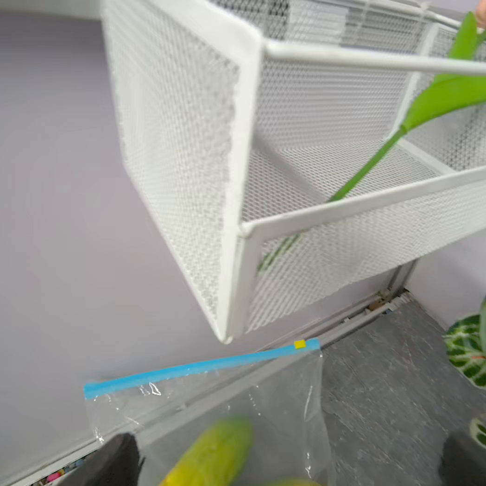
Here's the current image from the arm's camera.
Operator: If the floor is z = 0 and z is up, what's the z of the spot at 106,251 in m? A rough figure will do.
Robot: The spot at 106,251 is 0.22 m above the floor.
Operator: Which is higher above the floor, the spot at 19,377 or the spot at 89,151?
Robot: Of the spot at 19,377 and the spot at 89,151, the spot at 89,151 is higher.
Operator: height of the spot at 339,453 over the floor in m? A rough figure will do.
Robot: Measured up from the floor, the spot at 339,453 is at 0.00 m.
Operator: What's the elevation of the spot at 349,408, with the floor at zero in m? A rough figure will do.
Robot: Measured up from the floor, the spot at 349,408 is at 0.00 m.
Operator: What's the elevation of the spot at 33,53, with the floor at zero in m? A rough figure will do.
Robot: The spot at 33,53 is 0.36 m above the floor.
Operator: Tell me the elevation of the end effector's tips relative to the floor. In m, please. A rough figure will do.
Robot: To bring its tips level with the floor, the hand must descend 0.30 m.
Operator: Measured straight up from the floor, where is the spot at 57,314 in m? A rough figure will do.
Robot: The spot at 57,314 is 0.17 m above the floor.
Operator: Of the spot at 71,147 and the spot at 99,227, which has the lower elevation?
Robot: The one that's lower is the spot at 99,227.
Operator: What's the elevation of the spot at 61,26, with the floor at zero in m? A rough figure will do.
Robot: The spot at 61,26 is 0.37 m above the floor.
